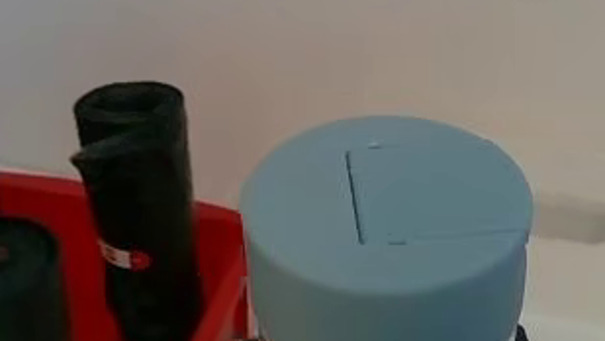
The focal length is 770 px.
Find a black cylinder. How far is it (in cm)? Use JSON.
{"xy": [130, 159], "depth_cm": 32.2}
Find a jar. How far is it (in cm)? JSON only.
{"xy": [388, 222], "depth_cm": 11.5}
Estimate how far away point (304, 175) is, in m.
0.124
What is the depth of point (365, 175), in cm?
12.4
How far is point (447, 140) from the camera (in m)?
0.132
